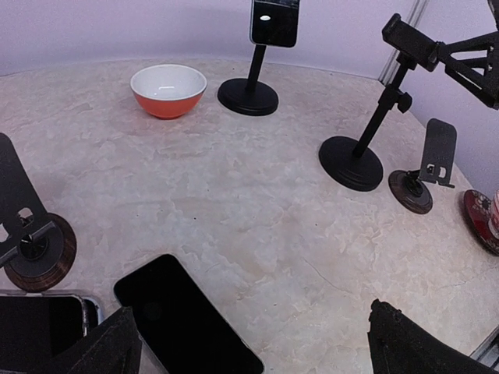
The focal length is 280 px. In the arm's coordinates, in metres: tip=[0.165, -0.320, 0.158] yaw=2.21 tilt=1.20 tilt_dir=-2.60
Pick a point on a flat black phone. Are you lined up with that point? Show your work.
Flat black phone: pixel (183, 315)
Where the gripper would land if it went straight down: (212, 360)
Offset right in the picture ~ -0.028 m
Offset up in the picture ~ 0.038 m
Picture right, in the arm's axes = (cos(yaw), sin(yaw)) = (cos(2.21), sin(2.21)) = (-0.597, 0.803)
Picture up, in the arm's axes = (-sin(yaw), cos(yaw)) = (-0.803, -0.597)
Move = offset right * picture right + offset up * picture up = -0.028 * (-0.597, 0.803) + 0.038 * (-0.803, -0.597) = (-0.014, -0.045) m
New position = tip + move = (0.165, -0.320) + (-0.014, -0.045) = (0.151, -0.365) m
Length of the move = sqrt((-0.014)**2 + (-0.045)**2) = 0.047 m
Lined up (within 0.02 m)? 0.047 >= 0.02, so no
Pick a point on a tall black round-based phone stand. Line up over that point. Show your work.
Tall black round-based phone stand: pixel (355, 160)
Where the gripper would land if it went straight down: (212, 360)
Offset right in the picture ~ 0.200 m
Offset up in the picture ~ 0.280 m
Picture right, in the arm's axes = (cos(yaw), sin(yaw)) = (cos(2.21), sin(2.21)) = (-0.597, 0.803)
Picture up, in the arm's axes = (-sin(yaw), cos(yaw)) = (-0.803, -0.597)
Move = offset right * picture right + offset up * picture up = 0.200 * (-0.597, 0.803) + 0.280 * (-0.803, -0.597) = (-0.344, -0.007) m
New position = tip + move = (0.165, -0.320) + (-0.344, -0.007) = (-0.179, -0.327) m
Length of the move = sqrt((-0.344)**2 + (-0.007)**2) = 0.344 m
Lined up before the move (within 0.02 m)? 0.344 >= 0.02, so no
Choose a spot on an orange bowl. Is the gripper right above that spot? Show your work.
Orange bowl: pixel (168, 90)
Where the gripper would land if it went straight down: (212, 360)
Offset right in the picture ~ -0.108 m
Offset up in the picture ~ 0.377 m
Picture right, in the arm's axes = (cos(yaw), sin(yaw)) = (cos(2.21), sin(2.21)) = (-0.597, 0.803)
Picture up, in the arm's axes = (-sin(yaw), cos(yaw)) = (-0.803, -0.597)
Move = offset right * picture right + offset up * picture up = -0.108 * (-0.597, 0.803) + 0.377 * (-0.803, -0.597) = (-0.238, -0.312) m
New position = tip + move = (0.165, -0.320) + (-0.238, -0.312) = (-0.073, -0.632) m
Length of the move = sqrt((-0.238)**2 + (-0.312)**2) = 0.392 m
Lined up (within 0.02 m)? 0.392 >= 0.02, so no
